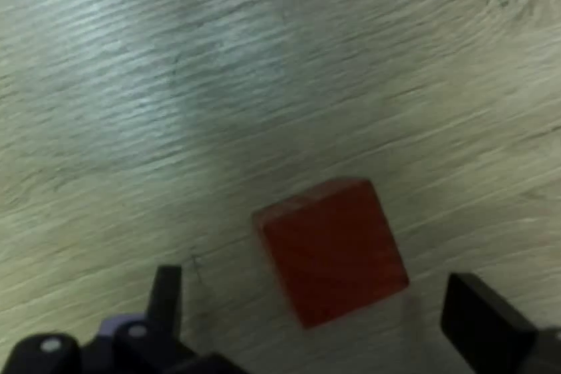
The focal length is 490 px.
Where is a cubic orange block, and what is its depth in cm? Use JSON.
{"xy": [324, 231], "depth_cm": 17.0}
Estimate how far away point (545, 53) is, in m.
0.188
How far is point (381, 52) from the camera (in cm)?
18.8
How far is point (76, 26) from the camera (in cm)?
18.5
